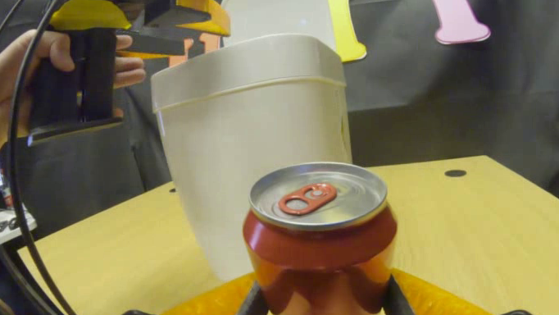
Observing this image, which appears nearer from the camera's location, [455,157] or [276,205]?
[276,205]

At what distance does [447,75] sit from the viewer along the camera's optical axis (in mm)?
580

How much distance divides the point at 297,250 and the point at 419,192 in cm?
50.1

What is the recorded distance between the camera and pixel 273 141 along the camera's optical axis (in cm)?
24.5

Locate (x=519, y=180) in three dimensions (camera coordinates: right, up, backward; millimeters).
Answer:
(521, -58, -395)

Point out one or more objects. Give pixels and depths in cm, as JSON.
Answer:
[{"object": "raised lid", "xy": [280, 6], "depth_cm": 36.5}, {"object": "red pop can", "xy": [320, 255], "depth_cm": 8.2}, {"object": "bin", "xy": [244, 124], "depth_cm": 24.4}, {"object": "wooden table", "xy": [498, 230], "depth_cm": 26.9}]

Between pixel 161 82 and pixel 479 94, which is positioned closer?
pixel 161 82

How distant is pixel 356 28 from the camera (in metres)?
0.667

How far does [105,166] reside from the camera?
3.366 feet

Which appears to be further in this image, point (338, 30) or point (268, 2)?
point (338, 30)

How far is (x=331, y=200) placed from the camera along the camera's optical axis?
0.316 ft

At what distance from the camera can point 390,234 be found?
8.8 centimetres

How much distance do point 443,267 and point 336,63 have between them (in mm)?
315

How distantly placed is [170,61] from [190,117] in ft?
3.119

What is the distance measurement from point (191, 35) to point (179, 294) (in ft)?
3.452

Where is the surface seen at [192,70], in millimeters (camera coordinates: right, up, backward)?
(-91, 98, -241)

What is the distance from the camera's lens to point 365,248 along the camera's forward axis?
0.273 feet

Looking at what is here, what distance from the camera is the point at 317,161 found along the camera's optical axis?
9.97 inches
